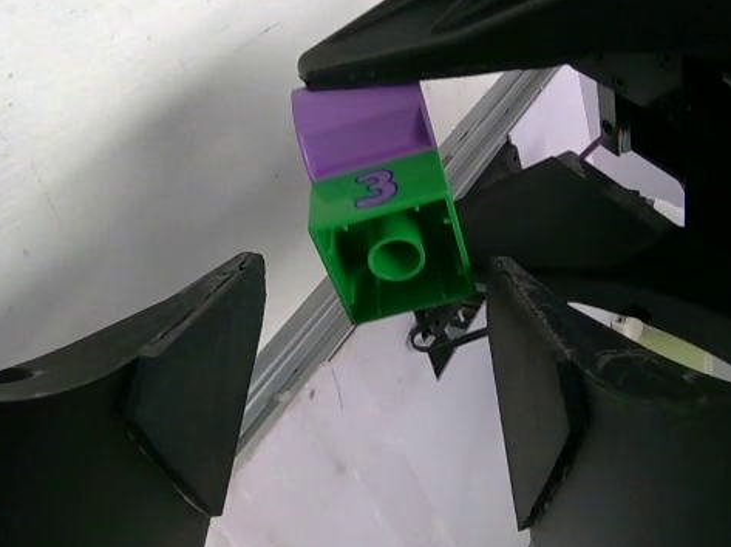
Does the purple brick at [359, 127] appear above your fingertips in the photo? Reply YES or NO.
YES.
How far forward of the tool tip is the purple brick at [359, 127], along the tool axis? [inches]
Around 0.9 in.
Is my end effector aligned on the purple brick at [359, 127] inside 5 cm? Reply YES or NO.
YES.
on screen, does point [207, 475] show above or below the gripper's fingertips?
Below.
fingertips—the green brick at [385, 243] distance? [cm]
Around 1.5 cm.
